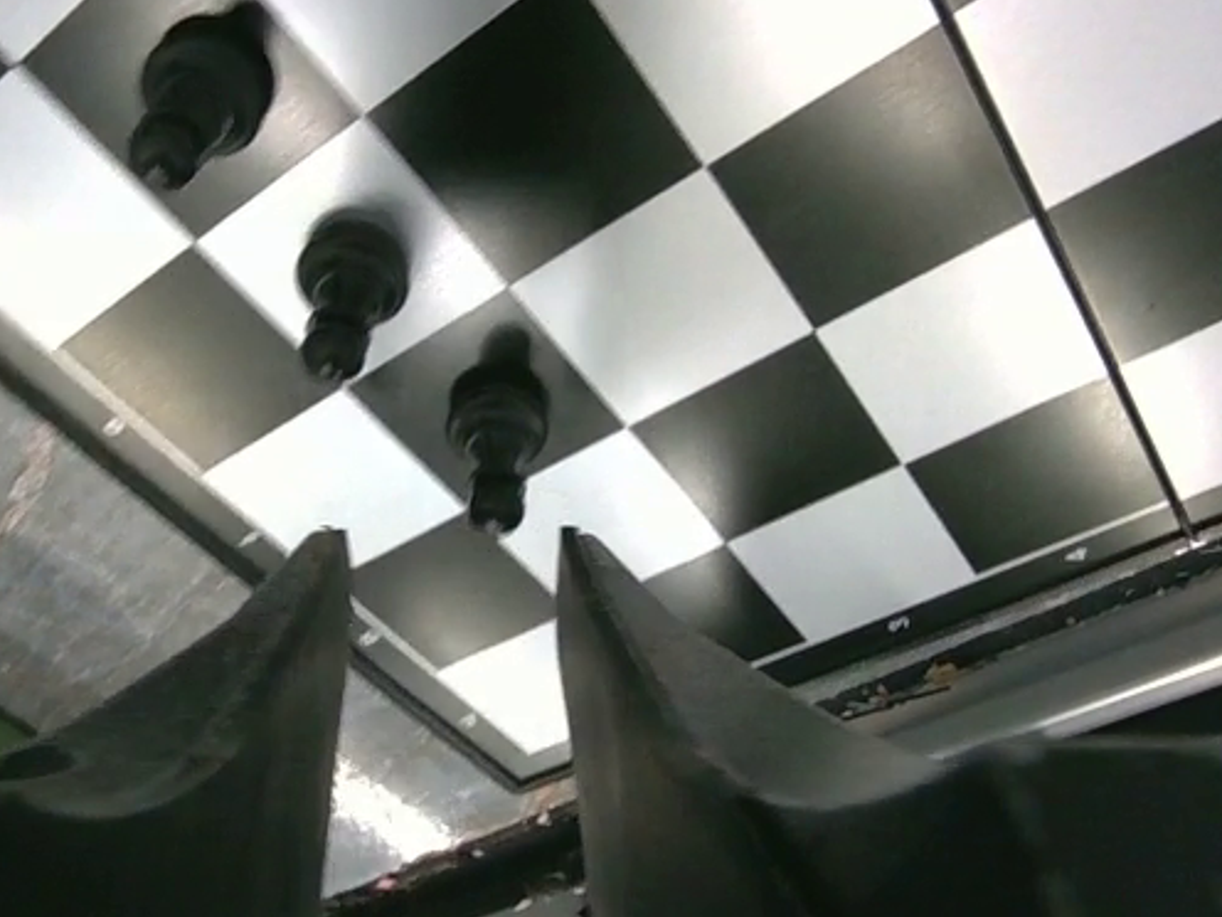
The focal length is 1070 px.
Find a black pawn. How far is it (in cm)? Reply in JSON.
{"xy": [496, 393], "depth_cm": 16.0}
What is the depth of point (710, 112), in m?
0.133
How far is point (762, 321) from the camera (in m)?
0.153
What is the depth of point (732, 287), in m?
0.149
